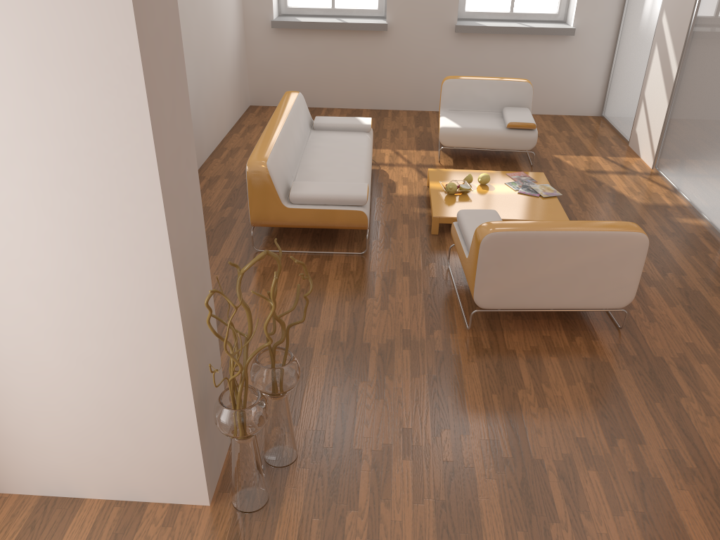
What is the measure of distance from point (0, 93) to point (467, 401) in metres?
2.33

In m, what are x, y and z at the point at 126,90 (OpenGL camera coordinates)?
(-0.63, 0.49, -1.69)

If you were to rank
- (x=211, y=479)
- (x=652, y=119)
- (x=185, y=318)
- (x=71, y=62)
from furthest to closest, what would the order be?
(x=652, y=119) → (x=211, y=479) → (x=185, y=318) → (x=71, y=62)

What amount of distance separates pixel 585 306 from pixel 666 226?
185 centimetres

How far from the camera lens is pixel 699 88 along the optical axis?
514cm

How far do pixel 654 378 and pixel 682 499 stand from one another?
0.80 metres

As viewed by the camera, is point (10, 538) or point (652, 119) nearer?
point (10, 538)

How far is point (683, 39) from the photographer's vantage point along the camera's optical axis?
542cm

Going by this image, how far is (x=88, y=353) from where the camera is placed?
216 cm

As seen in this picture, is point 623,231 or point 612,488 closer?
point 612,488

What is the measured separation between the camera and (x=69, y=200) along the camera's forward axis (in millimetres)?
1870

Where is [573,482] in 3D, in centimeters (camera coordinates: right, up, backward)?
(90, -90, -264)

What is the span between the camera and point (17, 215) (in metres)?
1.91

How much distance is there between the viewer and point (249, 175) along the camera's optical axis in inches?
162

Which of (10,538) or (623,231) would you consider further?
(623,231)

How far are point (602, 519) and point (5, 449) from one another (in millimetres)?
2358

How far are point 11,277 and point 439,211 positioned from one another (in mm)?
3188

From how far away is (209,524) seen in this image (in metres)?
2.44

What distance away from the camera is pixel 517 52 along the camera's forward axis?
7226 millimetres

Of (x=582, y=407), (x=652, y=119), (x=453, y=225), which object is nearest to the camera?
(x=582, y=407)

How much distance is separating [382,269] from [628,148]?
12.2 feet

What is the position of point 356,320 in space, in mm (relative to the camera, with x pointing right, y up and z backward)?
(-19, -300, -3668)

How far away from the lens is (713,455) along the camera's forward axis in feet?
9.15
